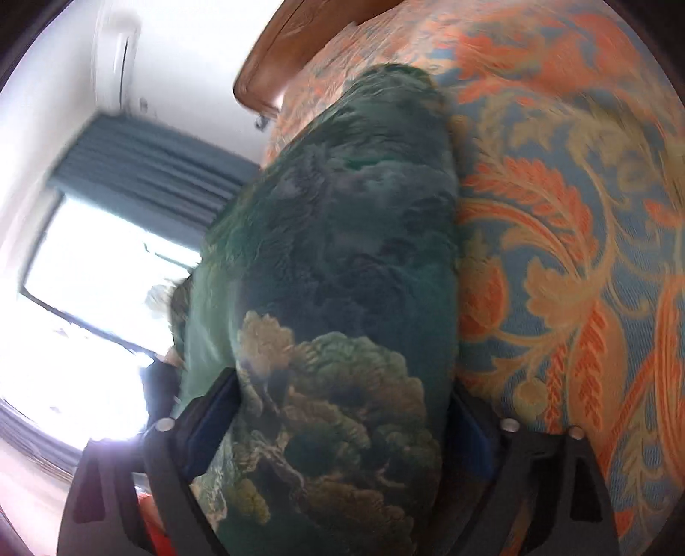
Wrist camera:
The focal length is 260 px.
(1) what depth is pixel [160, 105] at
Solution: 1.41 meters
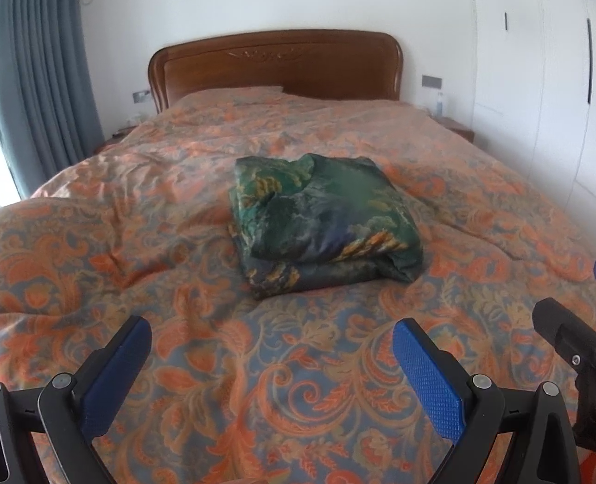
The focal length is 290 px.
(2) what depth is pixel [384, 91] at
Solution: 1.70 meters
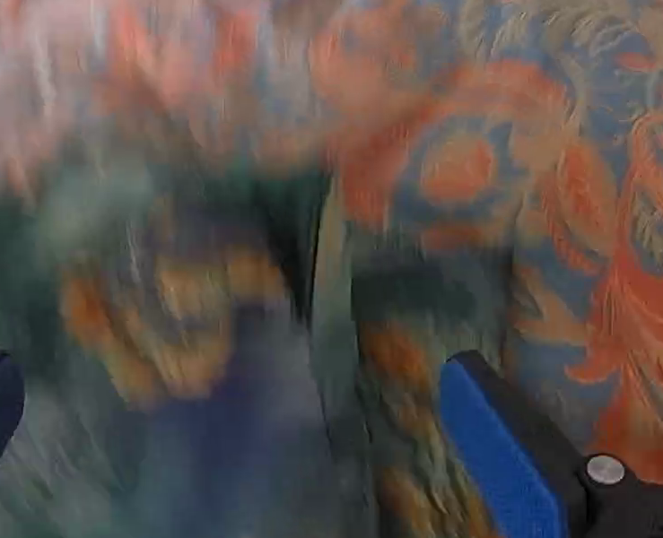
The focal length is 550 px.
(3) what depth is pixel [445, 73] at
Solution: 0.27 meters
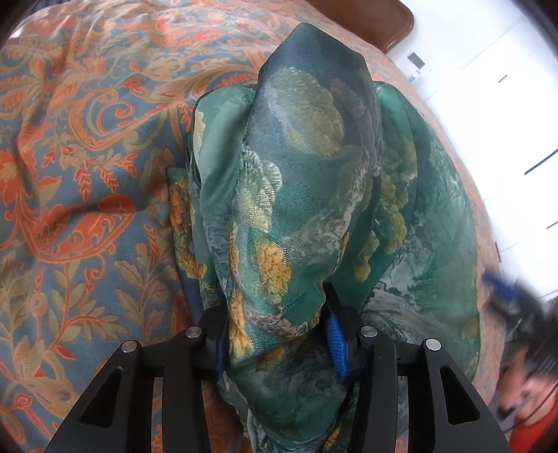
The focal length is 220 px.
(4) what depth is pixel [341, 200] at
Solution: 0.07 meters
